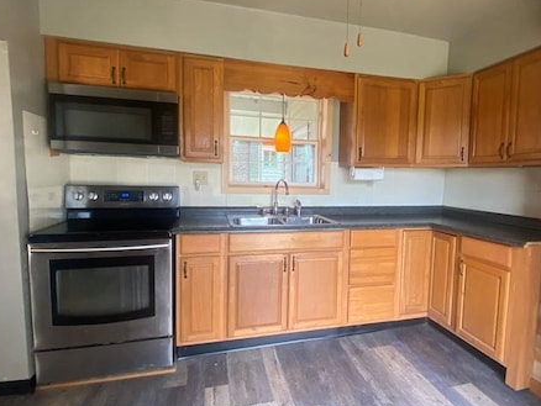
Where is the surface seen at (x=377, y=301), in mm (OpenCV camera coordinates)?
(866, 791, 2665)

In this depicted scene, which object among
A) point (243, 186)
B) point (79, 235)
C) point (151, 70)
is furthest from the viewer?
point (243, 186)

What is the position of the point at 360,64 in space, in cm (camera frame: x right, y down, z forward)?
(76, -116, 281)

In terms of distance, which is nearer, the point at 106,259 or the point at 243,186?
the point at 106,259

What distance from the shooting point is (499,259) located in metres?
2.03

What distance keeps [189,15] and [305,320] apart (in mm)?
2389

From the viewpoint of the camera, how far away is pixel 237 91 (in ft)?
9.02

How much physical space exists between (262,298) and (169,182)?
119cm

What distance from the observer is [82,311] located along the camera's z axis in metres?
2.21

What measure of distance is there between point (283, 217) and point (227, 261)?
2.27 ft

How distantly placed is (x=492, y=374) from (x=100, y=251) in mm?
2590

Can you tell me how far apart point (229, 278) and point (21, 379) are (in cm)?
127

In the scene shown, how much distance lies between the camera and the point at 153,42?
2.52 metres

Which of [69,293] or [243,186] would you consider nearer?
[69,293]

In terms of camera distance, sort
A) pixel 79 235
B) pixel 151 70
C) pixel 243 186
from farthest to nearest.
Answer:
pixel 243 186 > pixel 151 70 > pixel 79 235

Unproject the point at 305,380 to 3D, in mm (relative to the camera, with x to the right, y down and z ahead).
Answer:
(232, 1113, 2131)

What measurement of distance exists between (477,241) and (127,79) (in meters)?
2.67

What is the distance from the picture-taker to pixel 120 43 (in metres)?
2.49

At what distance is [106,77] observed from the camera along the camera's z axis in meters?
2.50

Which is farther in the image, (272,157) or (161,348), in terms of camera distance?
(272,157)

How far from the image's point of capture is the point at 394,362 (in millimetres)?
2295

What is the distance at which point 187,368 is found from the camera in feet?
7.71

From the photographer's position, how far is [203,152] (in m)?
2.63
